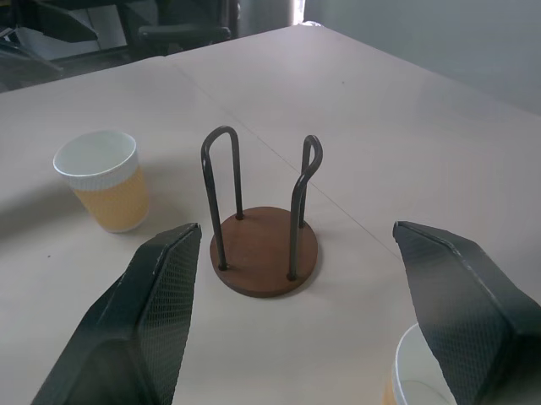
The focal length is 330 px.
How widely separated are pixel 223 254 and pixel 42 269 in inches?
6.86

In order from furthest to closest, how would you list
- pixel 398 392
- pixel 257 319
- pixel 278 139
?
pixel 278 139 → pixel 257 319 → pixel 398 392

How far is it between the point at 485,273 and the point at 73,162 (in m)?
0.34

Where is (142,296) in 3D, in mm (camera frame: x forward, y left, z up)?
(64, 24, -18)

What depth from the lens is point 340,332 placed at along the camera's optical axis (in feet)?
0.89

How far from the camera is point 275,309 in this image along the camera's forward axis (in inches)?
11.13

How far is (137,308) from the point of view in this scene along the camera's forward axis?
61 mm

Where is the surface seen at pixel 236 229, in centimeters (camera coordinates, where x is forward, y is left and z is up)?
(33.6, 3.0, -2.8)

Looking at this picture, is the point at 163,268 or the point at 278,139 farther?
the point at 278,139

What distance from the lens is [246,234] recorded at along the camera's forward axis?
0.33 meters

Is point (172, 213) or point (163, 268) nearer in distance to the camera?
point (163, 268)

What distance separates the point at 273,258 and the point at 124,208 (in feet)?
0.50

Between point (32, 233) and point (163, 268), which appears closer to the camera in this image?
point (163, 268)

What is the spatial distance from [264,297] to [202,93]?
1.275ft

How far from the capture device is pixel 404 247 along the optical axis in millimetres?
97

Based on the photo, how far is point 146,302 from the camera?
0.206ft

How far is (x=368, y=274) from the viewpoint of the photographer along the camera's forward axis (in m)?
0.31

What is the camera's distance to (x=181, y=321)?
81 mm

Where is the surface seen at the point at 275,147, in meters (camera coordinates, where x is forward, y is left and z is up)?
(0.442, -0.013, 0.073)

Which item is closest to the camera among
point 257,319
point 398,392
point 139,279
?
point 139,279

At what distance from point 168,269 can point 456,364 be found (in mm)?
65

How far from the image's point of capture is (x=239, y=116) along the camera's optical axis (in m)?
0.50
